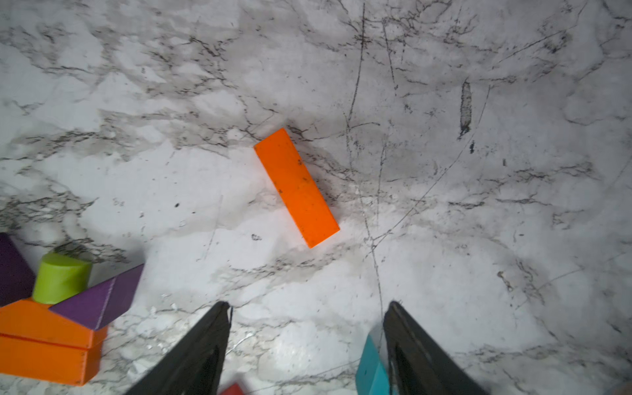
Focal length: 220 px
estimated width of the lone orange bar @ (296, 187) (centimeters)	2.9
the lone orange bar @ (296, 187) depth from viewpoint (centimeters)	17.6
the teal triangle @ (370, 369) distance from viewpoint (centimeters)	16.7
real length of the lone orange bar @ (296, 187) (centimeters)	8.9
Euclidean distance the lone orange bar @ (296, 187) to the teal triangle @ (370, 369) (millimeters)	141
